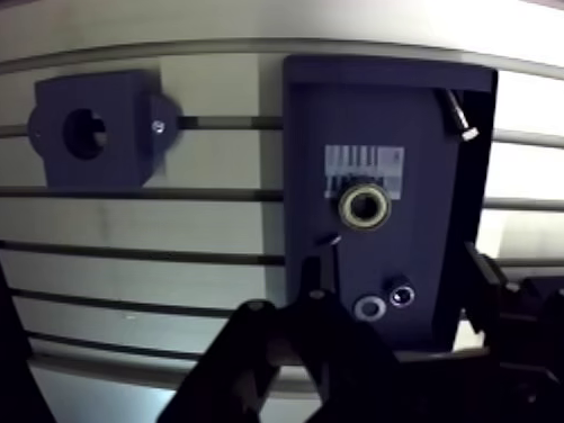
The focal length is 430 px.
Prompt: Which direction, left or right, would a camera pan that heads toward the housing?
Response: left

Prompt: Which way, right or left in the image, would the screw located at x=462, y=116 be shoved if the housing were pushed straight into it?
Response: right

Prompt: If this image loads line by line from the bottom up, which of the bearing or the screw located at x=462, y=116 appears on screen first?
Response: the bearing

Prompt: For a person standing where the camera is and facing the same way, which hand, right or left, is nearer to the tray located at x=410, y=123?
Response: right

Prompt: To grab the screw located at x=462, y=116 from the side while staying clear of the bearing, approach from its left or right side, camera's view?
Response: right

